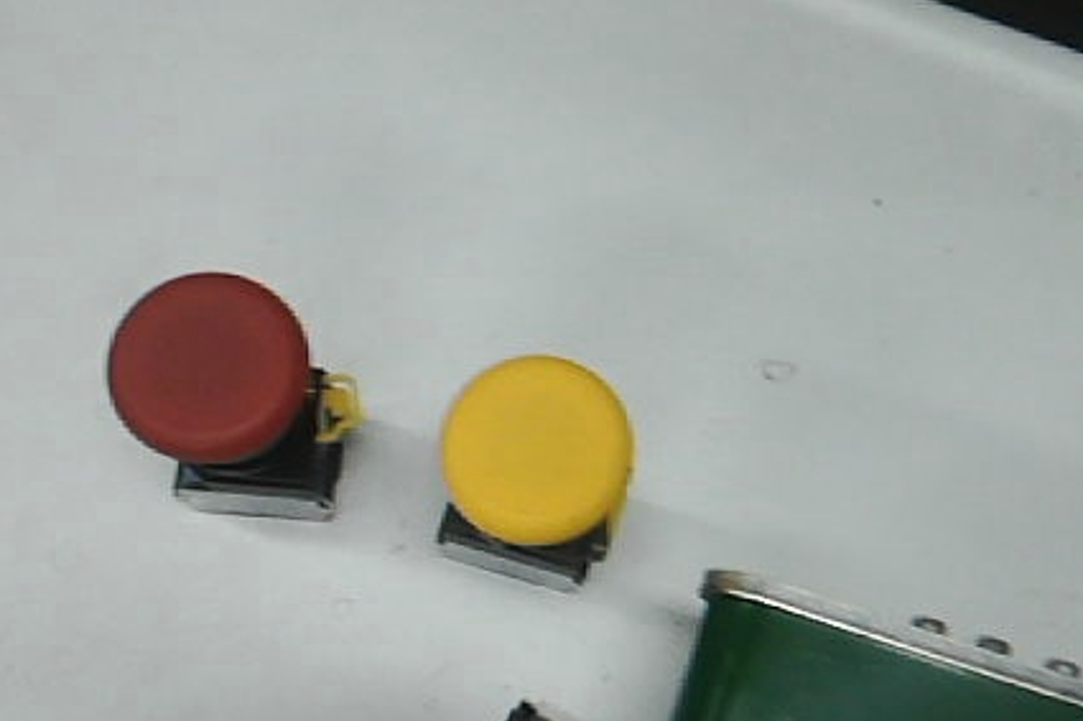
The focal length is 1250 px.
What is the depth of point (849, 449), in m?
0.325
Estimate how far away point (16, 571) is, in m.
0.305
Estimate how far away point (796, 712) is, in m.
0.242
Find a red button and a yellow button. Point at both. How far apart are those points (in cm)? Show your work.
Red button: pixel (210, 350), depth ≈ 24.1 cm
Yellow button: pixel (538, 431), depth ≈ 24.2 cm
Offset across the image ≈ 6.5 cm
Depth offset = 24.2 − 24.1 = 0.1 cm
Straight-line distance = √(offset across the image² + depth offset²) = √(6.5² + 0.1²) = 6.5 cm
